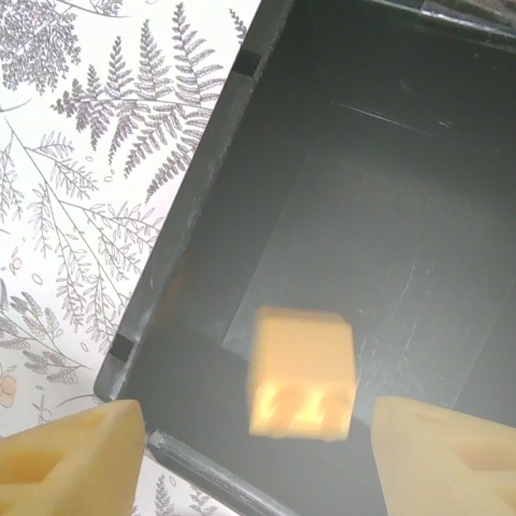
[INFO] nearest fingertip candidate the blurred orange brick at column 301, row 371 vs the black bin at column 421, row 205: The blurred orange brick.
